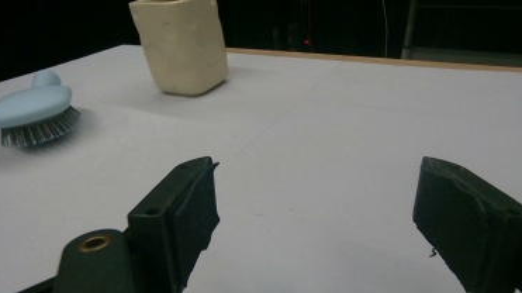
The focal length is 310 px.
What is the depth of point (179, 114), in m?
0.345
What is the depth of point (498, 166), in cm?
22.8
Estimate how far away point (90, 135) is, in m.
0.317
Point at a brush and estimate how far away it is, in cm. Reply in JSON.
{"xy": [35, 114], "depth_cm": 27.2}
